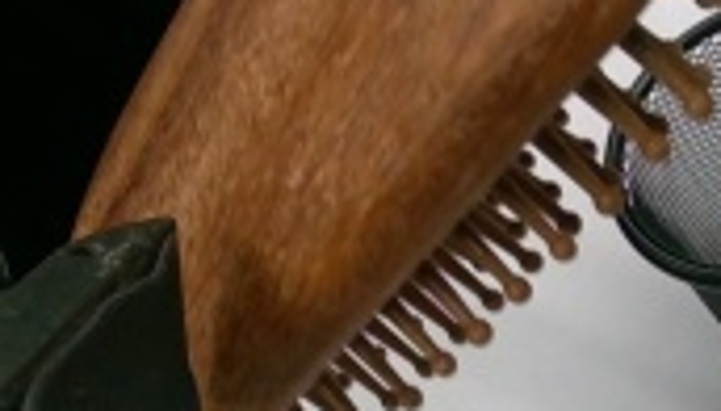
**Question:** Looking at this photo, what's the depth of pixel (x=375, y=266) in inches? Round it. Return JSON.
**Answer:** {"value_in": 5}

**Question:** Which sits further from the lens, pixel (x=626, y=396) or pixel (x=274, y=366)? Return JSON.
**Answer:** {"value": "pixel (x=626, y=396)"}

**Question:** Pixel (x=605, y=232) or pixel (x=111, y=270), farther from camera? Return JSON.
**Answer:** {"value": "pixel (x=605, y=232)"}

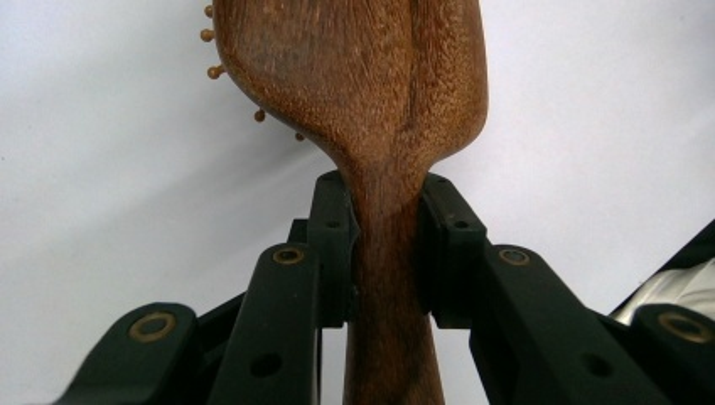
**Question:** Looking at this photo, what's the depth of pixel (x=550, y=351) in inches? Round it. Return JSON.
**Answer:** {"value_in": 2}

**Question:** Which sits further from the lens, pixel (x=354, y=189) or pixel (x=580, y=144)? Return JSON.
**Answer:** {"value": "pixel (x=580, y=144)"}

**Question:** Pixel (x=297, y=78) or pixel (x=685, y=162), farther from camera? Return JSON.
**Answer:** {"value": "pixel (x=685, y=162)"}

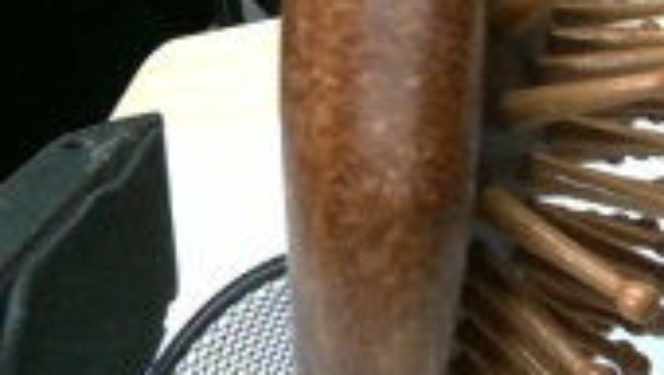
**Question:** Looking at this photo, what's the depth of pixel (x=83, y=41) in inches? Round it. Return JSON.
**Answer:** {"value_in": 58}

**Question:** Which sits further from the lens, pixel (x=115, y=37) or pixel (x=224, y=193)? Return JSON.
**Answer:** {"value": "pixel (x=115, y=37)"}

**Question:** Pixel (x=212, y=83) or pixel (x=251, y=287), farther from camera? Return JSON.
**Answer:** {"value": "pixel (x=212, y=83)"}

